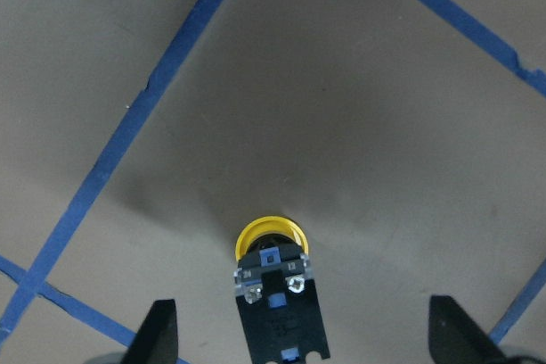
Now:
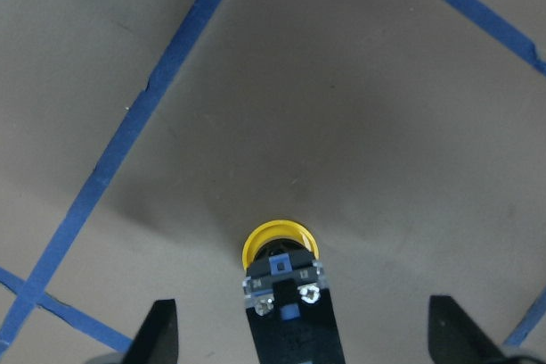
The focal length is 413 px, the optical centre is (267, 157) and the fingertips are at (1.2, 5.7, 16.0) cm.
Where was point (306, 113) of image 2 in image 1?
[299, 115]
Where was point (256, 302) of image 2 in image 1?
[246, 291]
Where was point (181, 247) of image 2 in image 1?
[177, 240]
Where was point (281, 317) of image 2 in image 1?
[268, 305]
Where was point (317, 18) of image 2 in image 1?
[311, 24]
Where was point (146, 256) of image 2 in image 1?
[144, 249]
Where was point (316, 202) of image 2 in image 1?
[307, 200]
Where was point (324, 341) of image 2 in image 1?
[309, 328]
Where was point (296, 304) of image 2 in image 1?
[283, 293]
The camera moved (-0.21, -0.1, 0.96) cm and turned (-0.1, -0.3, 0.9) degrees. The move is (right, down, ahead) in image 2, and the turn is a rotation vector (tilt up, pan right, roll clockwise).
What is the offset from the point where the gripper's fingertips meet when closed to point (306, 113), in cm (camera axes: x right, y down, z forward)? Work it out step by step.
Same point in image 1: (299, 115)
Lens distortion: small
With the camera's turn undone = (299, 115) rotated by (0.1, 0.3, -0.9) degrees = (301, 114)
Shift in x = 301 - 306 = -5 px, too small to triangulate
Depth by eye ~ 20.5 cm
Right of the camera = (x - centre x) * depth / focal length = (306 - 267) * 20.5 / 413 = 1.9 cm
Down from the camera = (y - centre y) * depth / focal length = (113 - 157) * 20.5 / 413 = -2.2 cm
From the fingertips = (right, down, depth) - fingertips = (1.9, -2.2, 20.5) - (1.2, 5.7, 16.0) = (0.7, -7.9, 4.5) cm
Between the fingers? no
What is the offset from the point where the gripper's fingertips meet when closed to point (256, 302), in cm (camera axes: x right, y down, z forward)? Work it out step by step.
Same point in image 1: (246, 291)
Lens distortion: small
With the camera's turn undone = (246, 291) rotated by (0.1, 0.3, -0.9) degrees = (250, 290)
Shift in y = 290 - 302 = -12 px
Pixels from centre = 290 - 157 = 133 px
Depth = (focal length * move down - pixels from centre * move ahead) / shift = (413 * (-0.1) - 133 * 0.96) / (-12) = (-41.3 - 127.68) / (-12) = -168.98 / (-12) = 14.1 cm
Right of the camera = (x - centre x) * depth / focal length = (256 - 267) * 14.1 / 413 = -0.4 cm
Down from the camera = (y - centre y) * depth / focal length = (302 - 157) * 14.1 / 413 = 5.0 cm
From the fingertips = (right, down, depth) - fingertips = (-0.4, 5.0, 14.1) - (1.2, 5.7, 16.0) = (-1.6, -0.7, -1.9) cm
Between the fingers? maybe
